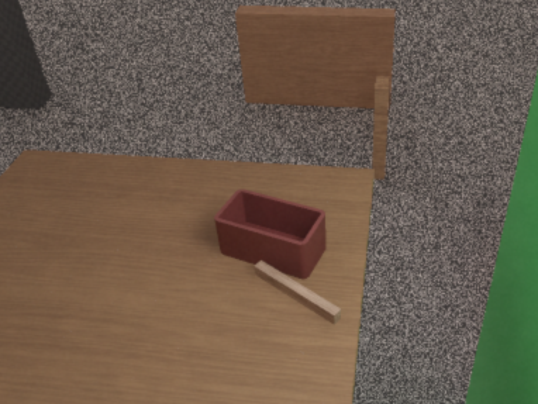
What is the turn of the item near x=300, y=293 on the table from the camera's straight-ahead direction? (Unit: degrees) approximately 43 deg
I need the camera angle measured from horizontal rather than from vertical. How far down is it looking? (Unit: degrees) approximately 39 deg
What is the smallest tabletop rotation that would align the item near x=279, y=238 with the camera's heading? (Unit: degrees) approximately 59 deg
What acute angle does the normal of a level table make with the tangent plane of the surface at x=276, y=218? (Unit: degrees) approximately 0 deg
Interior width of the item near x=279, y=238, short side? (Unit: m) approximately 0.088 m
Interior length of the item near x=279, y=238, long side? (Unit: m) approximately 0.180 m
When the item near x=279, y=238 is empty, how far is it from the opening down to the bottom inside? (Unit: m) approximately 0.082 m
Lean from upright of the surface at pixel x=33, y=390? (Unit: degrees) approximately 90 deg
